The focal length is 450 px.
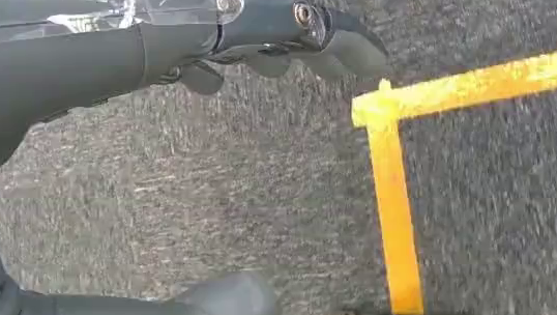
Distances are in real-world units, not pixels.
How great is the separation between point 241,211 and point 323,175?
0.465ft

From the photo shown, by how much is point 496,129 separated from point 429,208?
127 millimetres

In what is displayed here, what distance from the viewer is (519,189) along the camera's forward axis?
0.516 metres

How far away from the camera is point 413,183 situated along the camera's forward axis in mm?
570

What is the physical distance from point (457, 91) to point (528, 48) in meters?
0.095

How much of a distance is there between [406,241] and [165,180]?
0.403 meters

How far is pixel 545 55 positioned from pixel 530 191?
16.4 cm

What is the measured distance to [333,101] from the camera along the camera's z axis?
0.631 meters

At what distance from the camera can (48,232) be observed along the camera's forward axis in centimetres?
86.2

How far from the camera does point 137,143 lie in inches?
30.81

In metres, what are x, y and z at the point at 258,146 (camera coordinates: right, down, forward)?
(-0.030, -0.016, 0.675)

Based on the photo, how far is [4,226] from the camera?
3.021 ft

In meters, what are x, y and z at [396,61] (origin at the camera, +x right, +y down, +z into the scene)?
(0.159, -0.129, 0.599)

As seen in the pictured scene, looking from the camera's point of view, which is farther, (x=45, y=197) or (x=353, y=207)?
(x=45, y=197)

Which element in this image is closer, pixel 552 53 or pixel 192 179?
pixel 552 53

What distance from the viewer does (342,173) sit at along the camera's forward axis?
61.3cm

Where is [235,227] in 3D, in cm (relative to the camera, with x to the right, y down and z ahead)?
(-6.5, 10.7, 67.7)

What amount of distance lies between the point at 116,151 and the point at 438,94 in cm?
55.3

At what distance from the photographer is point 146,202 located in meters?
0.759

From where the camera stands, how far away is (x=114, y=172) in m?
0.798
